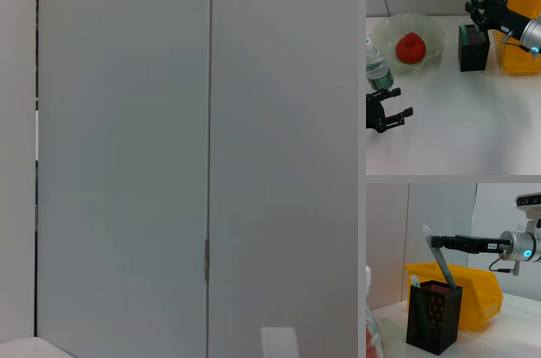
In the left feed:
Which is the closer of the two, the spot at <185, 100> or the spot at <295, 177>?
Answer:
The spot at <295, 177>
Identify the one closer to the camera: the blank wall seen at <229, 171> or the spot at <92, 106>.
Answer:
The blank wall seen at <229, 171>
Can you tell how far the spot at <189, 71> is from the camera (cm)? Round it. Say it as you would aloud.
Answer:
Fifty-two centimetres
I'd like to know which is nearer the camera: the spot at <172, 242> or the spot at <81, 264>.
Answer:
The spot at <172, 242>
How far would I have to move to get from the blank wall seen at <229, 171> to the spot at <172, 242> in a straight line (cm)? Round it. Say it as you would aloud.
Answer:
Twelve centimetres
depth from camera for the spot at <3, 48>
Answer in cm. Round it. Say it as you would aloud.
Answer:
Seventy-four centimetres
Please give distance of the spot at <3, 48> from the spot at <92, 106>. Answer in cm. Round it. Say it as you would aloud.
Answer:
Twenty-one centimetres
